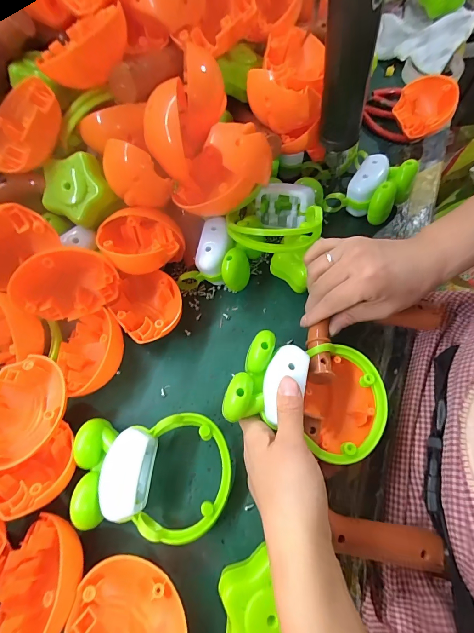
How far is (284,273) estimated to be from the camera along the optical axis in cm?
33.7

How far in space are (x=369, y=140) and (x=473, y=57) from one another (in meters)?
0.829

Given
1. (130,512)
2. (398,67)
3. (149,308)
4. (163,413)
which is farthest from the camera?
(398,67)

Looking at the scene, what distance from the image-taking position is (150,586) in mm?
258

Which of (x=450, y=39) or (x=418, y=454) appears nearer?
(x=418, y=454)

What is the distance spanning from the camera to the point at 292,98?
0.953 feet

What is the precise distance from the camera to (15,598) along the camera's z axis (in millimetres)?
253

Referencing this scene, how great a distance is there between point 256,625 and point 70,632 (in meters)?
0.133

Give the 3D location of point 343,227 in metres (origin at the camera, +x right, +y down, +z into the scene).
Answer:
(0.137, -0.115, 0.406)

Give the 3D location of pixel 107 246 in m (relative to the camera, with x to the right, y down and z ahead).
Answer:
(-0.122, -0.066, 0.299)

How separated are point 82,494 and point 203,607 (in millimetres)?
137

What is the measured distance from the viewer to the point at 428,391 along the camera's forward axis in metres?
0.307

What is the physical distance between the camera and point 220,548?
27.2cm

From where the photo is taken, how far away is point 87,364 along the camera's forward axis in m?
0.329

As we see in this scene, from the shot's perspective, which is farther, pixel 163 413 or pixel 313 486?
pixel 163 413

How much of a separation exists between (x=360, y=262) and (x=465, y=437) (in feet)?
0.484

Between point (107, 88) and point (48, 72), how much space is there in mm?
49

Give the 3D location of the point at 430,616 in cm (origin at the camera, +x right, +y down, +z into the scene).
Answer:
(15.8, 24.3, 25.7)

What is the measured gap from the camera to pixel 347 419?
0.293 metres

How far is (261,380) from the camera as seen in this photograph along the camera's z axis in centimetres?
26.9

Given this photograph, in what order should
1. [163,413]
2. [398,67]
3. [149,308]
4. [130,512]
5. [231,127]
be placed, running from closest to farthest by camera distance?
[130,512]
[231,127]
[163,413]
[149,308]
[398,67]

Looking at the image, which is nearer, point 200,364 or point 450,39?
point 200,364

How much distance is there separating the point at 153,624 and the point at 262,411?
0.183 meters
